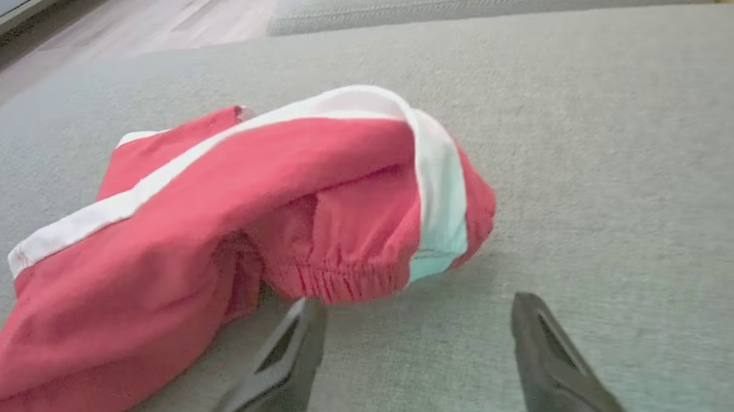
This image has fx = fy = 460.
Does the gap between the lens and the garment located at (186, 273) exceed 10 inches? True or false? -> False
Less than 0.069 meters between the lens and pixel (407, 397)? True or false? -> False
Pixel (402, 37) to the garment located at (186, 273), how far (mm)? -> About 290 millimeters
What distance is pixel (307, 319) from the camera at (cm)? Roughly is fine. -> About 10 centimeters
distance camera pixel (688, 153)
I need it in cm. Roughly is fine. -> About 20 centimeters
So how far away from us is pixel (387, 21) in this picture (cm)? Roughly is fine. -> About 59 centimeters
